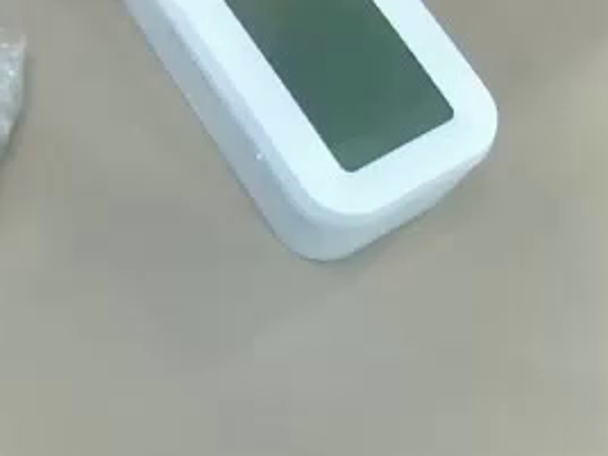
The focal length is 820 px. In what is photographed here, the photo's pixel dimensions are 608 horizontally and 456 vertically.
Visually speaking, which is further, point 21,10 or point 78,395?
point 21,10

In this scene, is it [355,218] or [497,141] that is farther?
[497,141]

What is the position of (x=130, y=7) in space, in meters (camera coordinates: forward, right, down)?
(0.283, -0.061, -0.080)

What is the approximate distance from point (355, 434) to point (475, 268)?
0.233 ft

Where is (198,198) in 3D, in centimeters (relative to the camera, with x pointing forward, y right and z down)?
(26.9, -3.4, -1.0)

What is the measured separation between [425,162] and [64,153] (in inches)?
4.69

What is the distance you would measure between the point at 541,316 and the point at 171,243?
0.128 m

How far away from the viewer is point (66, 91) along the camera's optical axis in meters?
0.275

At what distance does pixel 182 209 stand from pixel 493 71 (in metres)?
0.130

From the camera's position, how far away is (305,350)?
25.8cm

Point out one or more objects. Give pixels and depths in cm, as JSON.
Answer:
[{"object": "clock", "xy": [307, 39], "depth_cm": 24.0}]

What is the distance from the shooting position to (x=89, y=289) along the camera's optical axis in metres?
0.253

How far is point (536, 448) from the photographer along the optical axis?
26.0 centimetres

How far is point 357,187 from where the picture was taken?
22.8 centimetres

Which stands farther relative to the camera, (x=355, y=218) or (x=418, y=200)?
(x=418, y=200)

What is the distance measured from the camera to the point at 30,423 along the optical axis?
237 millimetres

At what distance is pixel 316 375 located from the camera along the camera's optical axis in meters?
0.256

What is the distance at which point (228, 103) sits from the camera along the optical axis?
236 mm
